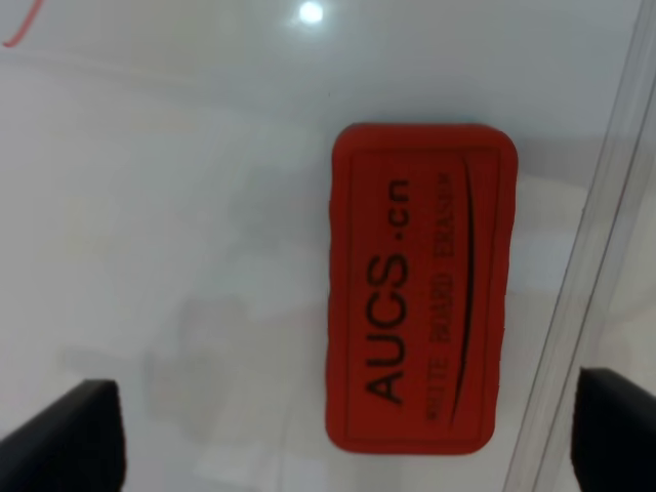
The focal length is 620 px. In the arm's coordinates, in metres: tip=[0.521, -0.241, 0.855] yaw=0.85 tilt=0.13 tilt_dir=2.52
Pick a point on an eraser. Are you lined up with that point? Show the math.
Eraser: pixel (422, 199)
Where the gripper would land: (332, 269)
Error right in the image ≈ 0.028 m
Error up in the image ≈ 0.024 m
Image right, in the arm's axes = (cos(yaw), sin(yaw)) = (cos(0.85), sin(0.85)) = (0.660, 0.751)
Image up, in the arm's axes = (-sin(yaw), cos(yaw)) = (-0.751, 0.660)
Move = error right · image right + error up · image up = 0.028 · (0.660, 0.751) + 0.024 · (-0.751, 0.660) = (0.000, 0.037) m
Goal = tip + move = (0.521, -0.241) + (0.000, 0.037) = (0.521, -0.204) m
Length of the move = √(0.000² + 0.037²) = 0.037 m
Lined up (within 0.02 m)? 0.037 ≥ 0.02, so no
